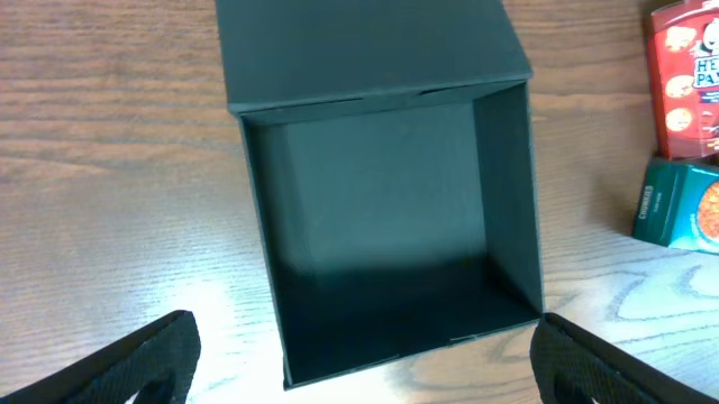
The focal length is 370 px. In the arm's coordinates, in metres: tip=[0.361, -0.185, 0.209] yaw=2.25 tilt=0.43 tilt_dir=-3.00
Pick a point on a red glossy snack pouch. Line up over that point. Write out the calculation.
Red glossy snack pouch: at (682, 49)
Where the gripper would land: (301, 220)
Error right in the image ≈ 0.332 m
Error up in the image ≈ 0.150 m
Image right, in the arm's axes = (cos(yaw), sin(yaw)) = (cos(2.25), sin(2.25)) = (-0.628, 0.778)
Image up, in the arm's axes = (-sin(yaw), cos(yaw)) = (-0.778, -0.628)
Move = error right × image right + error up × image up = 0.332 × (-0.628, 0.778) + 0.150 × (-0.778, -0.628) = (-0.325, 0.164) m
Target = tip + move = (0.361, -0.185) + (-0.325, 0.164) = (0.036, -0.021) m
Length of the move = √((-0.325)² + 0.164²) = 0.364 m
Lined up before moving (within 0.02 m)? 0.364 ≥ 0.02, so no
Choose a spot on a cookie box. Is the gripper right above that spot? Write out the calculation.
Cookie box: at (677, 212)
Where the gripper would land: (301, 220)
Error right in the image ≈ 0.340 m
Error up in the image ≈ 0.004 m
Image right, in the arm's axes = (cos(yaw), sin(yaw)) = (cos(2.25), sin(2.25)) = (-0.628, 0.778)
Image up, in the arm's axes = (-sin(yaw), cos(yaw)) = (-0.778, -0.628)
Move = error right × image right + error up × image up = 0.340 × (-0.628, 0.778) + 0.004 × (-0.778, -0.628) = (-0.217, 0.262) m
Target = tip + move = (0.361, -0.185) + (-0.217, 0.262) = (0.144, 0.077) m
Length of the move = √((-0.217)² + 0.262²) = 0.340 m
Lined up (within 0.02 m)? 0.340 ≥ 0.02, so no
